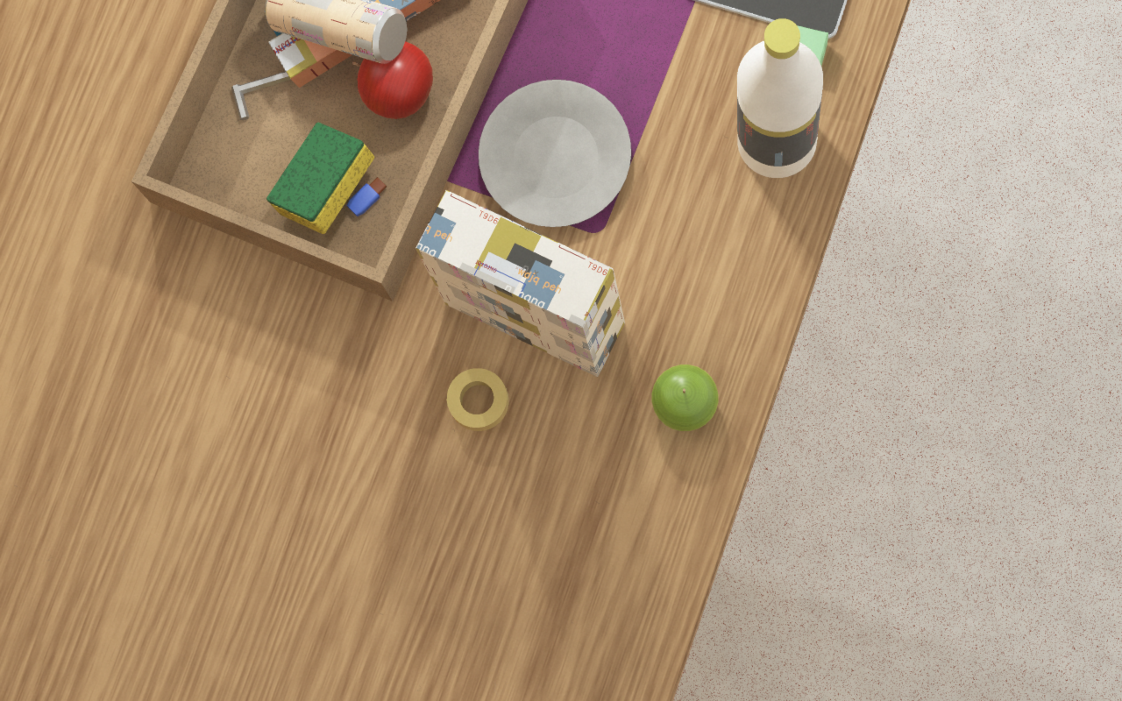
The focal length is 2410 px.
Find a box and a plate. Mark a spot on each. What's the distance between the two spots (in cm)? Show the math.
Box: at (522, 283), depth ≈ 207.6 cm
Plate: at (554, 152), depth ≈ 232.1 cm
Gap across the image ≈ 13.5 cm
Depth gap = 232.1 - 207.6 = 24.5 cm
Total distance = √(gap across the image² + depth gap²) = √(13.5² + 24.5²) = 28.0 cm
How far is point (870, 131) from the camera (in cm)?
307.9
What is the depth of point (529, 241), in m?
2.083
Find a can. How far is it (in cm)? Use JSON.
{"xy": [342, 25], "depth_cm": 224.7}
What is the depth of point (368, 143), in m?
2.337
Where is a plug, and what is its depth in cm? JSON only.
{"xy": [365, 197], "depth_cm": 231.7}
